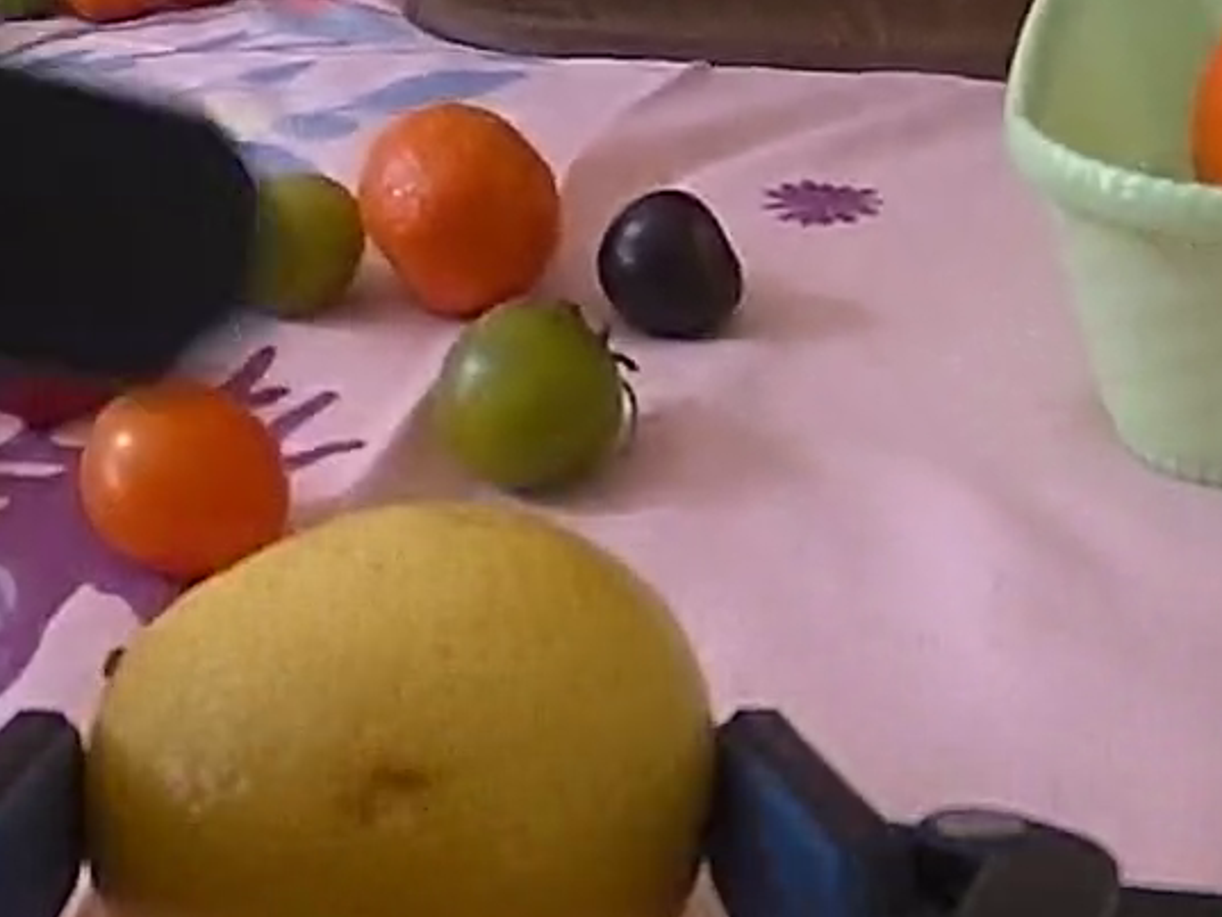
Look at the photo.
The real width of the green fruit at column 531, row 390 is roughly 2.9 centimetres.
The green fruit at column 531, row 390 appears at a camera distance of 25.3 centimetres.
